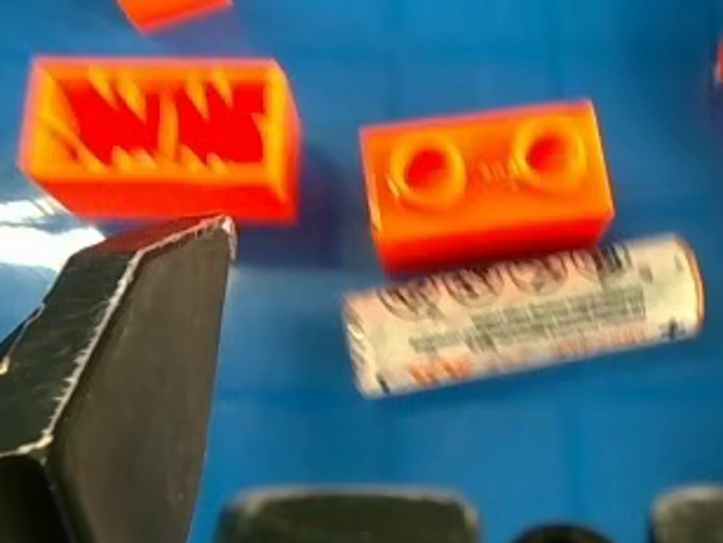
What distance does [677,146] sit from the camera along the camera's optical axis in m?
0.139

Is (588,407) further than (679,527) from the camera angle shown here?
Yes

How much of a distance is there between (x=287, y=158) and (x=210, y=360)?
3.7cm

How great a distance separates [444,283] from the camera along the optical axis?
0.124 metres

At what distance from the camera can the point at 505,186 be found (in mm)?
120

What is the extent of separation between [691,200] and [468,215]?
4.1 cm

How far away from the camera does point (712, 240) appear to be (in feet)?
0.443

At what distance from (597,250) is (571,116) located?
0.062 ft

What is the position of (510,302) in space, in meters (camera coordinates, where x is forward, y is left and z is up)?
(0.121, -0.020, -0.004)

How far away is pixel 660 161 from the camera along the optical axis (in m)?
0.139

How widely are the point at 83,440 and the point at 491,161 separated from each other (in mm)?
71

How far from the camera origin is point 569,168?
11.9 cm

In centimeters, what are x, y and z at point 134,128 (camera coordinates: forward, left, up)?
(12.3, 2.9, 1.9)

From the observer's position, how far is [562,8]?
0.481 ft

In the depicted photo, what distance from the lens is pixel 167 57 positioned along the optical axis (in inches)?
5.76

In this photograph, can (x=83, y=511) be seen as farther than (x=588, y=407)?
No

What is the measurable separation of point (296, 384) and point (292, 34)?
0.055 meters

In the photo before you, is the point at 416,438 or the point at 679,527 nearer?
the point at 679,527

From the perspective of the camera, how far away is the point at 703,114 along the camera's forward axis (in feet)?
0.460

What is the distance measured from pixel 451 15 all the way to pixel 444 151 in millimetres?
38

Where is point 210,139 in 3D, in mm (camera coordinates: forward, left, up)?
(123, 20, 17)
